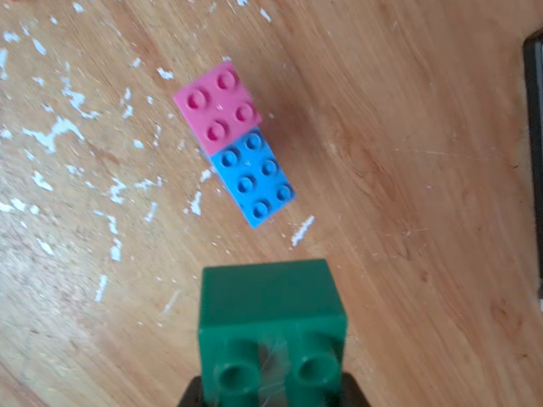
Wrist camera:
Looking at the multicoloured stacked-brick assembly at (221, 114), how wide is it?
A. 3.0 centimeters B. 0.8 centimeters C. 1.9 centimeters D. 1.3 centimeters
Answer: A.
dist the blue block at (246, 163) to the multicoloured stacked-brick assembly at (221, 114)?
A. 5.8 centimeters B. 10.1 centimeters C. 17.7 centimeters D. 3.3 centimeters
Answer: D.
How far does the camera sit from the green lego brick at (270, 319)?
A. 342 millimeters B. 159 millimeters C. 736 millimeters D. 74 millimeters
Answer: D.
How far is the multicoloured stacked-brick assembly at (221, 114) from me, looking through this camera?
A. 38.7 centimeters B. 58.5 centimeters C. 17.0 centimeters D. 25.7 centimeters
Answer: C.
